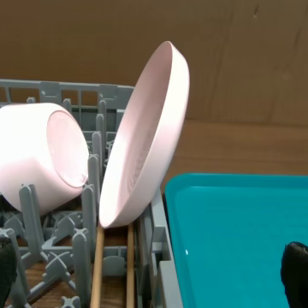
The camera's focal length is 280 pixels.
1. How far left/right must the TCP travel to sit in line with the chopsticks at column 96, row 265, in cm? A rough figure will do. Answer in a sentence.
The side offset from the fingertips to the chopsticks at column 96, row 265 works out to 5cm left.
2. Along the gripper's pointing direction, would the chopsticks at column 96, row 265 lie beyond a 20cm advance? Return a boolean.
false
